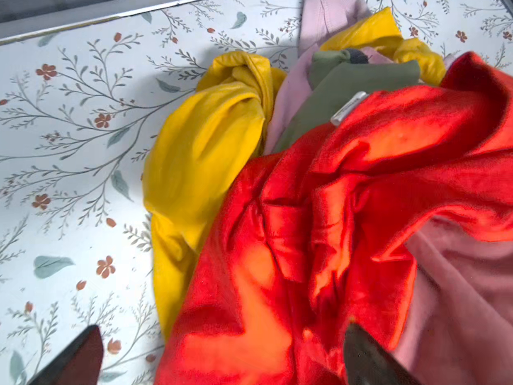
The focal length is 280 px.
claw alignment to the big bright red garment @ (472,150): Right by 12.4 centimetres; up by 3.8 centimetres.
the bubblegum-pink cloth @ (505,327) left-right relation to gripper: Right.
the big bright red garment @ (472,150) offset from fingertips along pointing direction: 6.6 centimetres.
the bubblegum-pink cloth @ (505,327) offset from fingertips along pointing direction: 1.8 centimetres.
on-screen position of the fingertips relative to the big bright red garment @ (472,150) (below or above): Below.
